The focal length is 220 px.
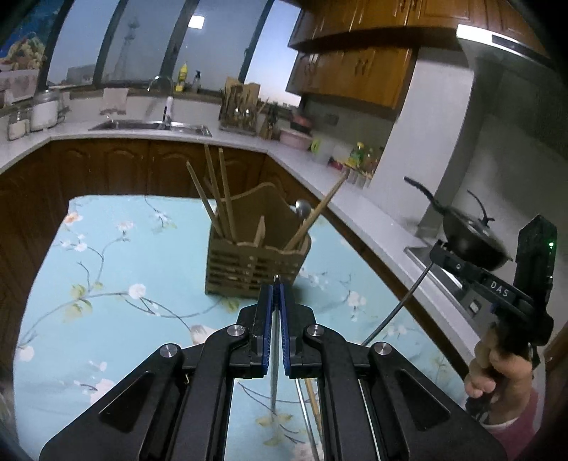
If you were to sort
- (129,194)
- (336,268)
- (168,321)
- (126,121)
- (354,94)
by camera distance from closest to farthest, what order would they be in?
1. (168,321)
2. (336,268)
3. (354,94)
4. (129,194)
5. (126,121)

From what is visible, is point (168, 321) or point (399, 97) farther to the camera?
point (399, 97)

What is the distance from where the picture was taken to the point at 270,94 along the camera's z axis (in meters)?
1.716

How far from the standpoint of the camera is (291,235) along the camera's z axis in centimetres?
37.2

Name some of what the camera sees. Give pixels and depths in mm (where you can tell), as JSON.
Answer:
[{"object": "metal chopstick", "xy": [274, 358]}, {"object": "wooden holder", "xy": [254, 264], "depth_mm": 326}]

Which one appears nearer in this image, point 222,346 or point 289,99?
point 222,346

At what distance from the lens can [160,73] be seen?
1264 mm

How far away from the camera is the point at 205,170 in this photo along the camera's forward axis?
1.243 meters

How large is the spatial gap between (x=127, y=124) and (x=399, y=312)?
1.795 metres

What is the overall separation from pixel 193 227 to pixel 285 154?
3.270 feet

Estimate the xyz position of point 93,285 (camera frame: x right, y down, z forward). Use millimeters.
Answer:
(-300, 88, 266)

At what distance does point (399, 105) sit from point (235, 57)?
1.456m

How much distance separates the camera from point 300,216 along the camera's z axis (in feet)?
1.199

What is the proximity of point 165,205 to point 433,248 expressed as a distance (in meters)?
0.580

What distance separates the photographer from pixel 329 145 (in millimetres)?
1279

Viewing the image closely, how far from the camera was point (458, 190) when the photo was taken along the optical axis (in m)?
0.743

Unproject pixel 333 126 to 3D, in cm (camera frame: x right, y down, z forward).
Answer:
(47.3, -84.8, 154.4)

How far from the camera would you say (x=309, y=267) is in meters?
0.494
